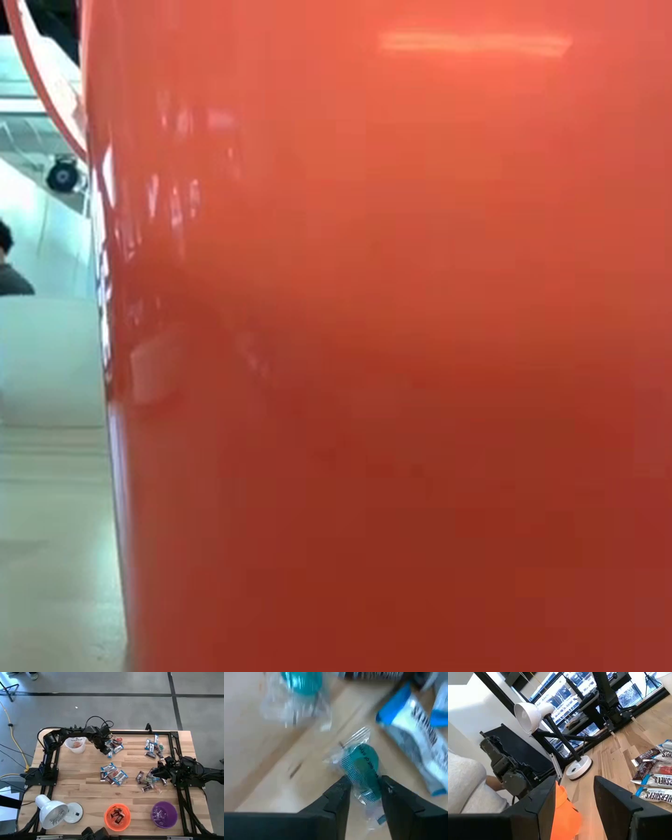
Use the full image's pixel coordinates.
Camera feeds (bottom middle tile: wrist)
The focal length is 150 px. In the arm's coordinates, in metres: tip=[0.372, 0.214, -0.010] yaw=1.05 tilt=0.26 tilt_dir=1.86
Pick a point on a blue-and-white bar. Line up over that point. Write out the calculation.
Blue-and-white bar: pixel (422, 746)
Where the gripper would land: (367, 783)
Error right in the image ~ 0.030 m
Error up in the image ~ 0.028 m
Image right, in the arm's axes = (cos(yaw), sin(yaw)) = (cos(1.05), sin(1.05)) = (0.498, 0.867)
Image up, in the arm's axes = (-sin(yaw), cos(yaw)) = (-0.867, 0.498)
Move = error right * image right + error up * image up = 0.030 * (0.498, 0.867) + 0.028 * (-0.867, 0.498) = (-0.009, 0.040) m
New position = tip + move = (0.372, 0.214) + (-0.009, 0.040) = (0.363, 0.254) m
Length of the move = sqrt((-0.009)**2 + 0.040**2) = 0.041 m
Lined up already (within 0.02 m)? 0.041 >= 0.02, so no
